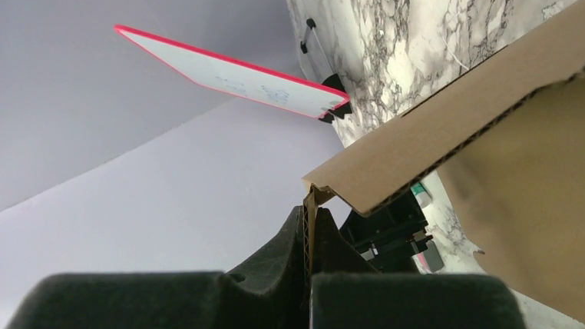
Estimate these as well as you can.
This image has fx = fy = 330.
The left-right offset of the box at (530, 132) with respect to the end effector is 12.7 cm right.
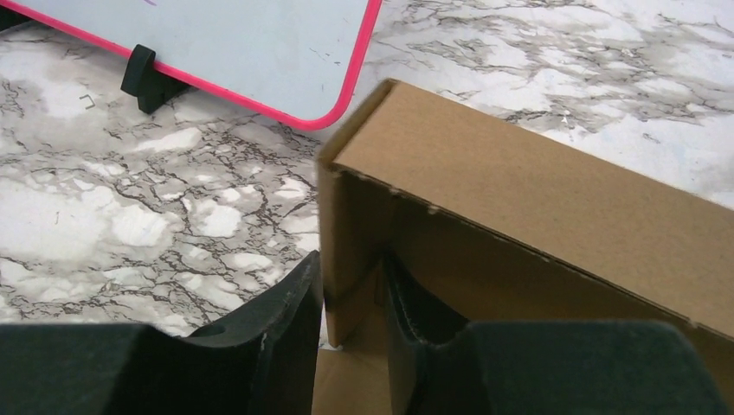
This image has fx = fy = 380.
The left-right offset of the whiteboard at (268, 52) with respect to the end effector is 5.0 cm left.
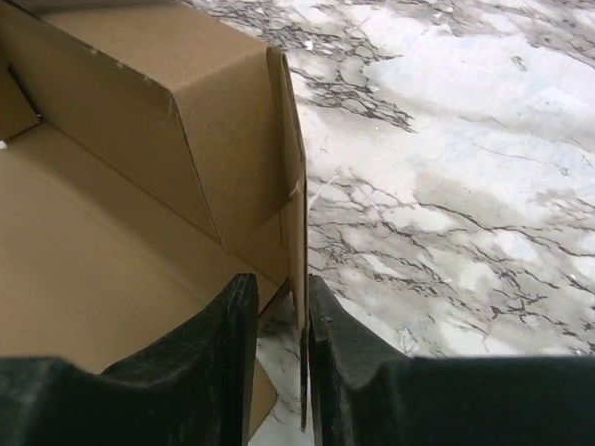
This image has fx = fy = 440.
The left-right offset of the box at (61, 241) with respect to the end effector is 11.5 cm left.
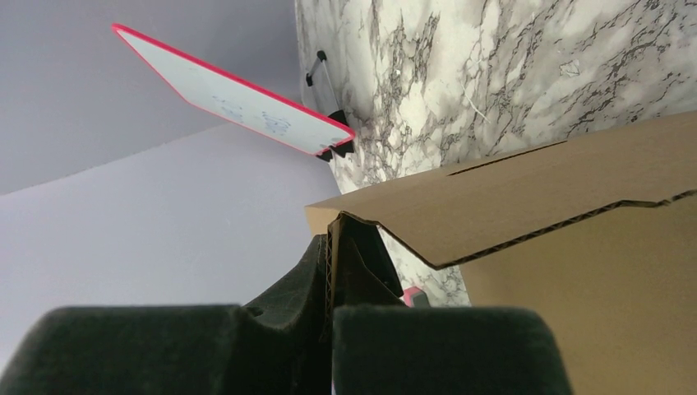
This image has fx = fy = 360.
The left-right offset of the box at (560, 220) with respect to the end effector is 5.3 cm right.
